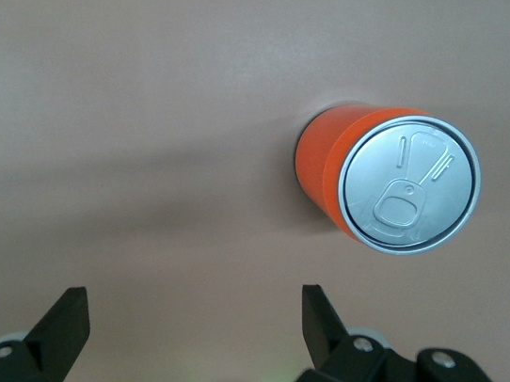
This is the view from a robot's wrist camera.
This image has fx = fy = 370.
### Set the gripper width for the grey pull-tab lid at <410, 176>: how wide is it? Tell me briefly.
The breadth of the grey pull-tab lid at <410, 176> is about 160 mm.

### Need depth of the grey pull-tab lid at <410, 176> from the camera. Tell me briefly.
Along the camera's viewing axis, the grey pull-tab lid at <410, 176> is 414 mm out.

